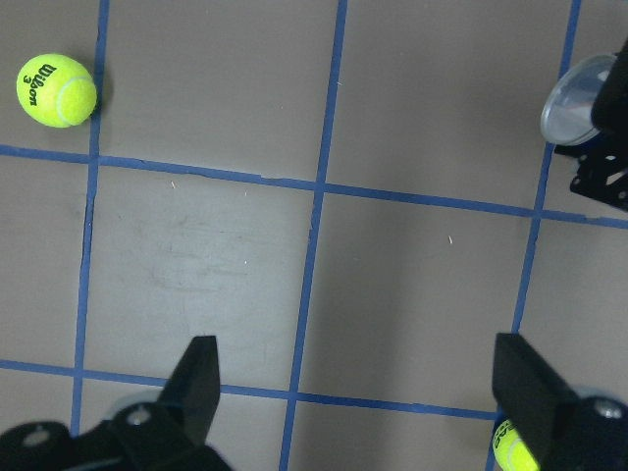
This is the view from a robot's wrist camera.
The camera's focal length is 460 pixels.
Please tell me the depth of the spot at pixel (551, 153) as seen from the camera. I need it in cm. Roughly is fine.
I'd estimate 49 cm.
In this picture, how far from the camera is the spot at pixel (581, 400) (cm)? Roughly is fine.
It's roughly 11 cm from the lens.
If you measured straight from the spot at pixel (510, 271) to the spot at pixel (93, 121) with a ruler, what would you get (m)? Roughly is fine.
Around 0.47 m.
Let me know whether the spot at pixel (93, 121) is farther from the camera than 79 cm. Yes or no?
no
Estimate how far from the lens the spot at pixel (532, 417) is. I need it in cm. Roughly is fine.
Close to 12 cm.
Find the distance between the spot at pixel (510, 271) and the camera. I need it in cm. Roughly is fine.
I'd say 50 cm.
